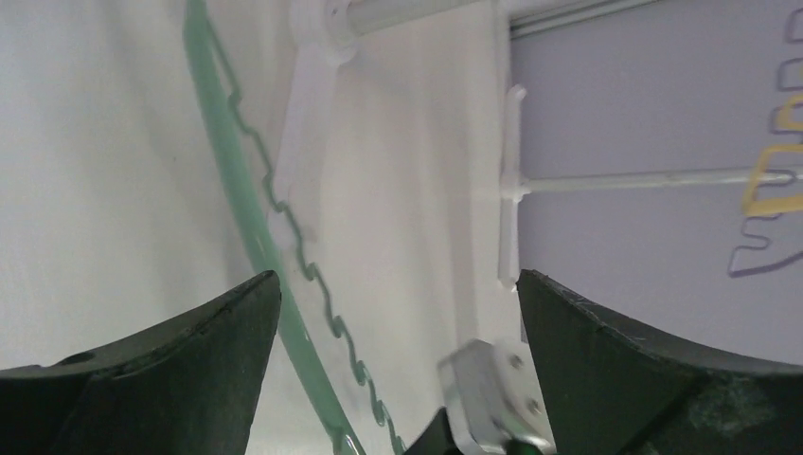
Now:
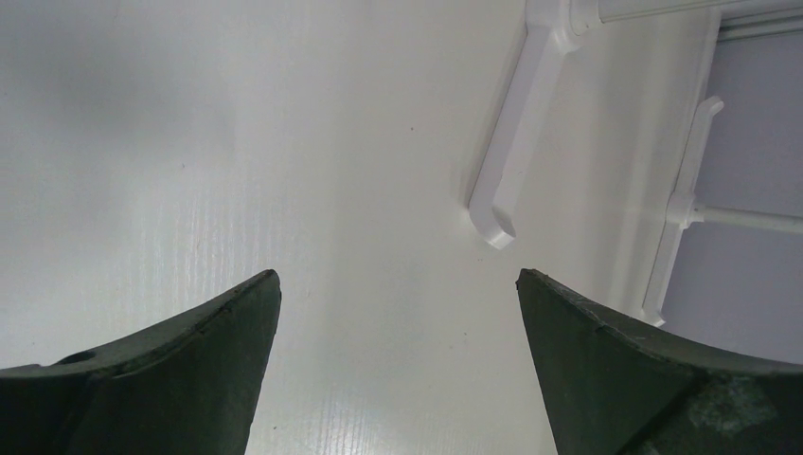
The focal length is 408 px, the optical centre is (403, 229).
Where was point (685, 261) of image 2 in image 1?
[529, 229]
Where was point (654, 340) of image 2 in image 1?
on the gripper
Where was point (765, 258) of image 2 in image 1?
[585, 214]
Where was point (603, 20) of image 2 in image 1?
[358, 33]
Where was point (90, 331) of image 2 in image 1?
out of view
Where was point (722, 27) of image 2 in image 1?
[514, 26]
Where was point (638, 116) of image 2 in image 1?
[446, 111]
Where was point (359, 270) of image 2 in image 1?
[140, 308]
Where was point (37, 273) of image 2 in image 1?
out of view
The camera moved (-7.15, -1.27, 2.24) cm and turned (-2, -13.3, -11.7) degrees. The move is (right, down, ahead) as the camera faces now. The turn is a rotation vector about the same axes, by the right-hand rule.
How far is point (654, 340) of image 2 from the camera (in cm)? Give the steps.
In image 1: it moves with the camera, so can't triangulate
Estimated depth: about 8.1 cm
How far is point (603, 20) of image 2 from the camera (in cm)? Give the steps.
In image 1: (358, 33)
Lens distortion: small
With the camera's turn undone = (358, 33) rotated by (2, 13.3, 11.7) degrees = (496, 17)
Shift in x = 496 - 603 = -107 px
Pixels from centre = 496 - 403 = 93 px
Depth = (focal length * move right - pixels from centre * move ahead) / shift = (408 * (-7.15) - 93 * 2.24) / (-107) = (-2917.2 - 208.32) / (-107) = -3125.52 / (-107) = 29.2 cm
